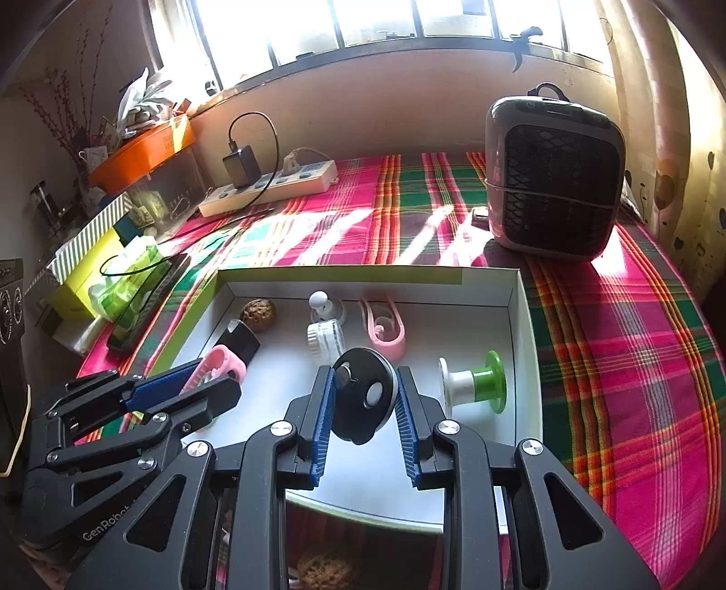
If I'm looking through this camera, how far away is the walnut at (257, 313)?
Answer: That's 19.6cm.
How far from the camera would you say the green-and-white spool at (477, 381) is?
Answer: Approximately 12.4cm.
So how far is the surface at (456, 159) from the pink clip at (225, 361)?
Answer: Close to 43.6cm.
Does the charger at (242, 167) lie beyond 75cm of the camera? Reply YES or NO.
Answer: NO.
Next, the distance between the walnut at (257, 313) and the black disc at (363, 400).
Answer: It's about 12.1cm.
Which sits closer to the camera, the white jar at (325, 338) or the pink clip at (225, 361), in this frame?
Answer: The pink clip, I think.
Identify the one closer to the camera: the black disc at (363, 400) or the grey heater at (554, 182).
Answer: Should be the black disc.
